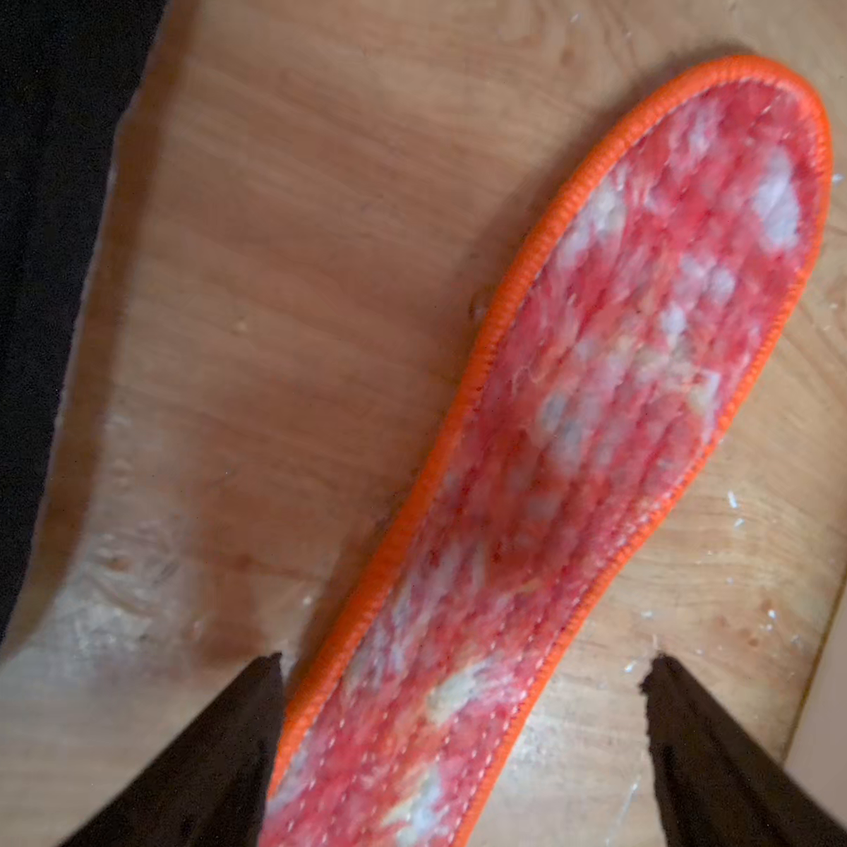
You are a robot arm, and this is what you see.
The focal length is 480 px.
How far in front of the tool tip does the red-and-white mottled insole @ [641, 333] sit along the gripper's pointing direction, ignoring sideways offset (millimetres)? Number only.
55

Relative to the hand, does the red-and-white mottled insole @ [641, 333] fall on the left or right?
right

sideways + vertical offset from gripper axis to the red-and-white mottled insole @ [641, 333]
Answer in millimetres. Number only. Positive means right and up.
(47, 50)

